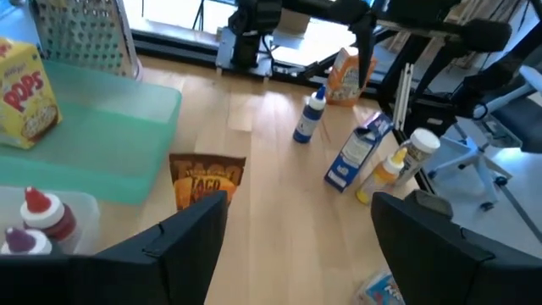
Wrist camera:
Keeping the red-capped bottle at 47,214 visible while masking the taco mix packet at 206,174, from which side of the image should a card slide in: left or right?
Right

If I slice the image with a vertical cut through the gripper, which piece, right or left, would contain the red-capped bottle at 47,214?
Left

